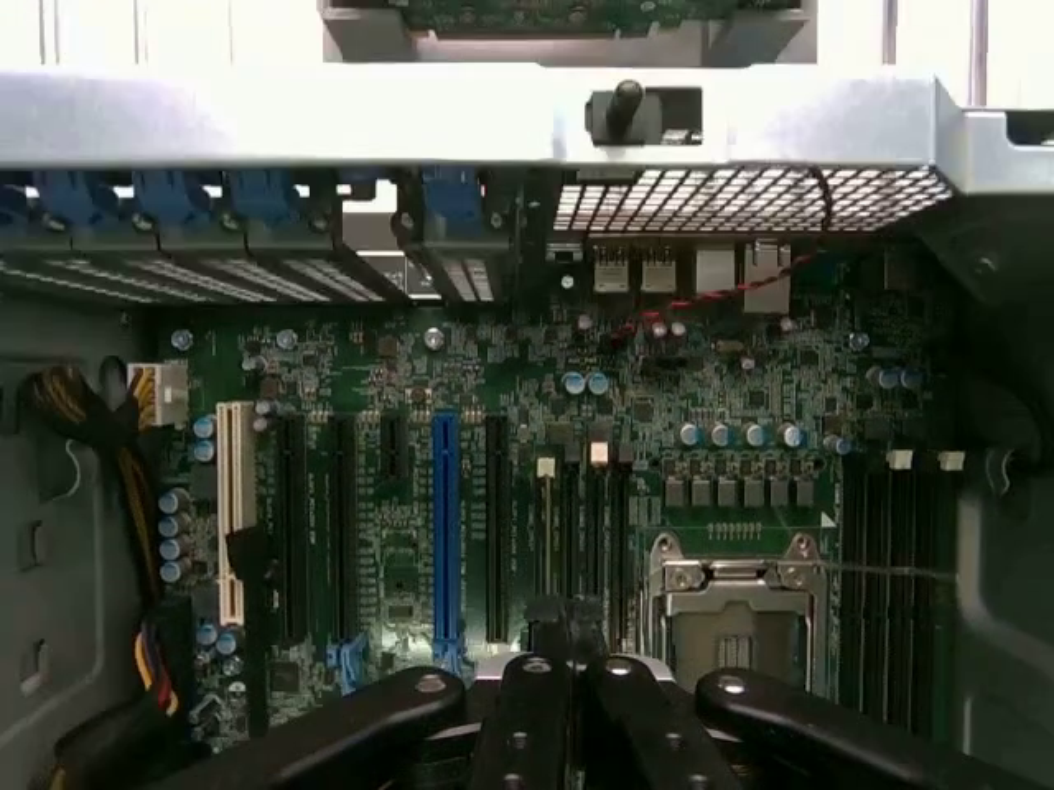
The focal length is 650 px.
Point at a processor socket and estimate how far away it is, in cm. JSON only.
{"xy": [733, 613], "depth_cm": 25.8}
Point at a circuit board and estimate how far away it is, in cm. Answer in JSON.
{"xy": [704, 432], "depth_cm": 25.9}
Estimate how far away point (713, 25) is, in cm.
25.1
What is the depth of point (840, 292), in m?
0.259
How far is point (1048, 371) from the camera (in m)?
0.218
